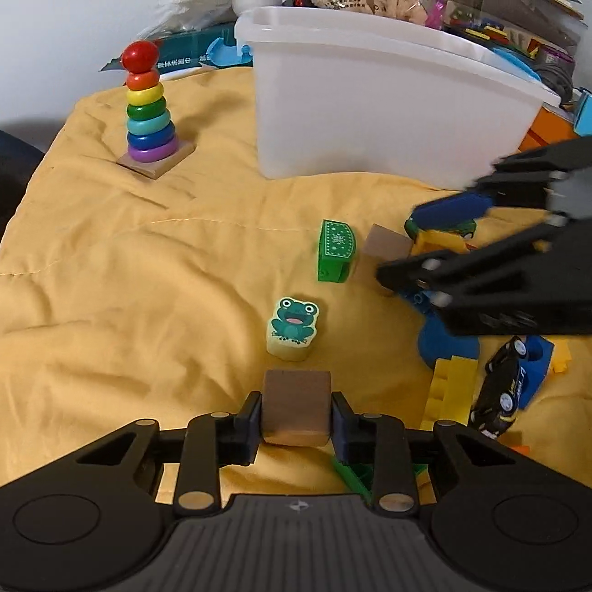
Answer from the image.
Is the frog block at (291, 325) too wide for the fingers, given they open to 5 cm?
Nope.
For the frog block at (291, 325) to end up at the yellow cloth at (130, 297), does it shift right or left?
Left.
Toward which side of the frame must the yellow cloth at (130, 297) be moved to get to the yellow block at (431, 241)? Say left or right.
Right.
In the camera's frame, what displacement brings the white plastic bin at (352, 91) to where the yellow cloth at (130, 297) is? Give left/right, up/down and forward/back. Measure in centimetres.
14.1 cm left; 14.9 cm down; 0.9 cm back.
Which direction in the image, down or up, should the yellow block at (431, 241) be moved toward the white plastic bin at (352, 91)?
Up.
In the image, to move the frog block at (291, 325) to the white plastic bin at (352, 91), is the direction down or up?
Up.
